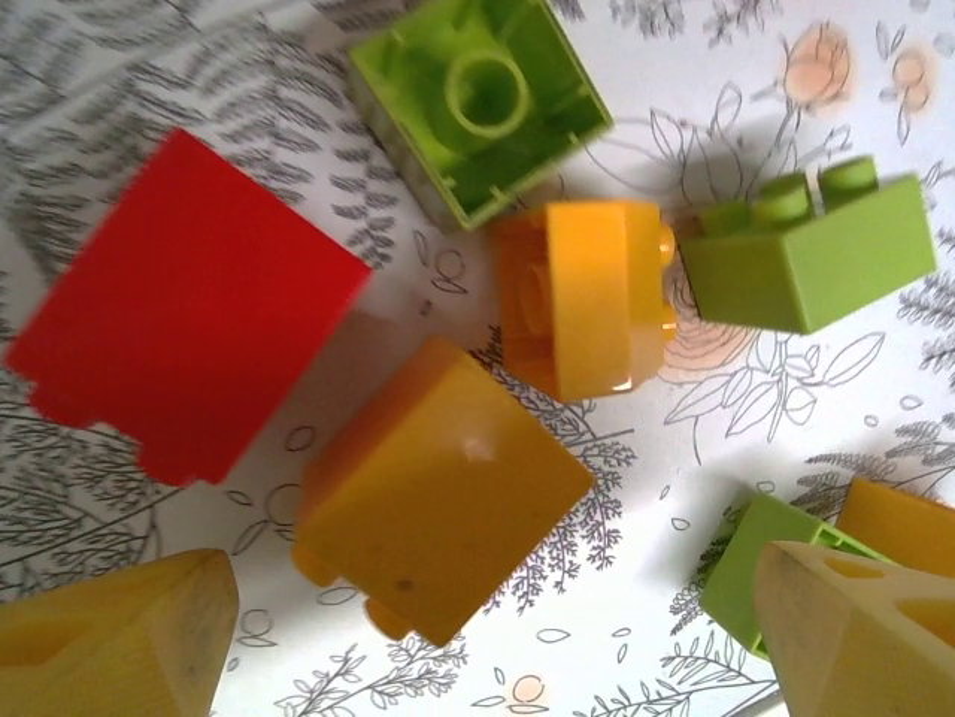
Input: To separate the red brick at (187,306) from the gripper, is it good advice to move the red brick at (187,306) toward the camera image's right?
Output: no
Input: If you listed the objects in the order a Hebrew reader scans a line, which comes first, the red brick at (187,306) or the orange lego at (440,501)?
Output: the orange lego
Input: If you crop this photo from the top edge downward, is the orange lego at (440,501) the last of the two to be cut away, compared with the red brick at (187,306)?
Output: yes
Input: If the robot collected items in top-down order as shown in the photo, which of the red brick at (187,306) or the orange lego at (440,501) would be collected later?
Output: the orange lego
